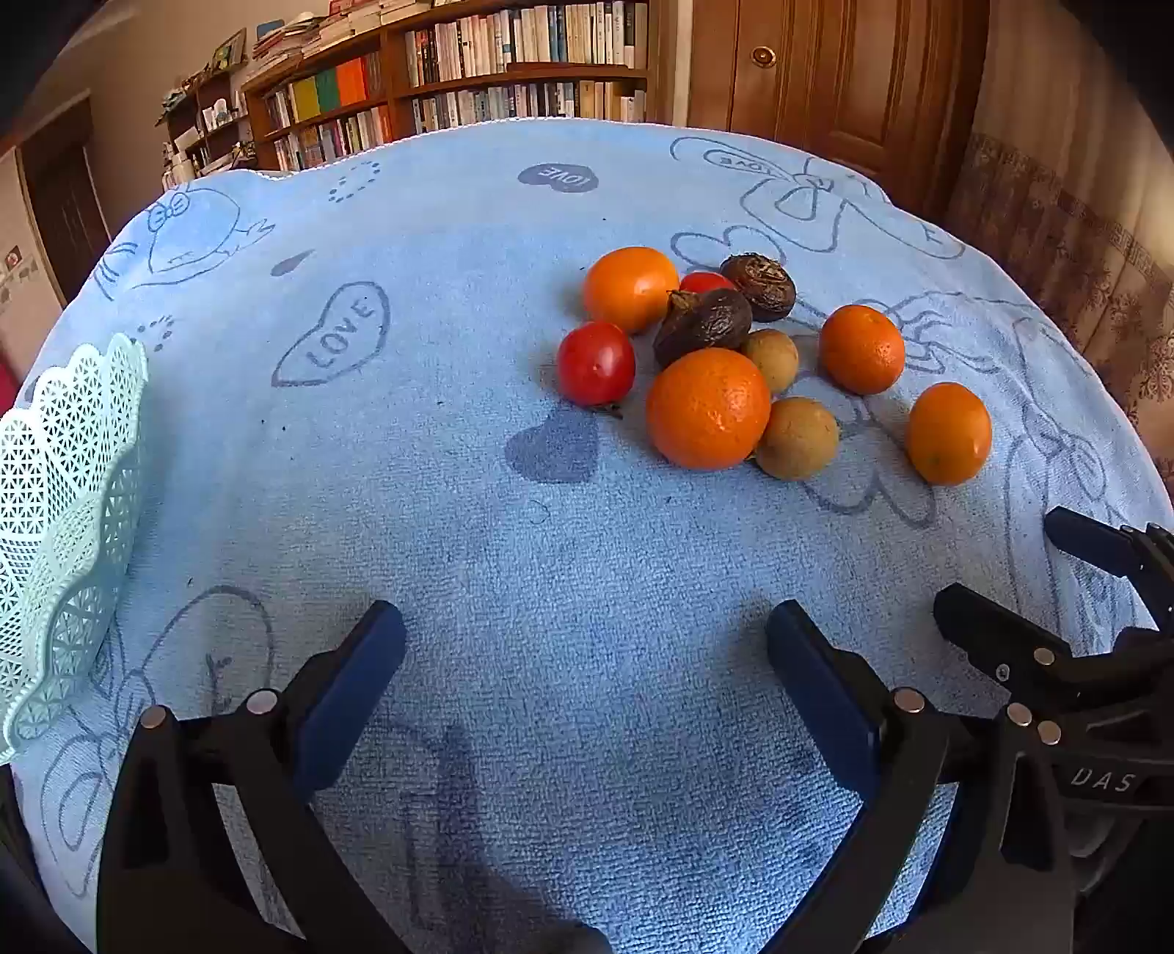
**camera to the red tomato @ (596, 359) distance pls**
140mm

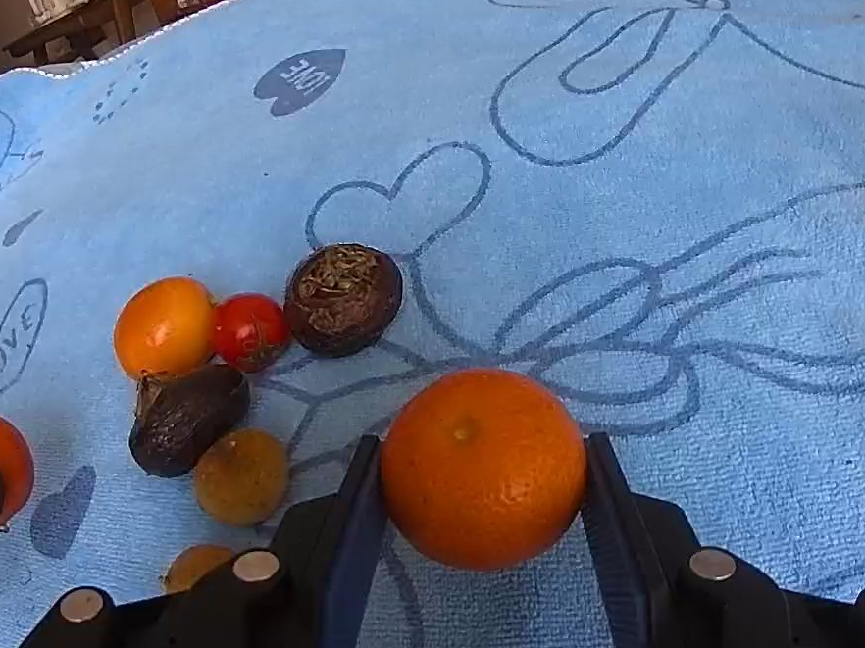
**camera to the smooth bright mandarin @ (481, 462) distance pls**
100mm

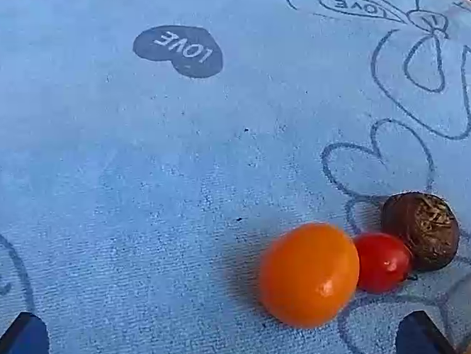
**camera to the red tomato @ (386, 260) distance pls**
166mm

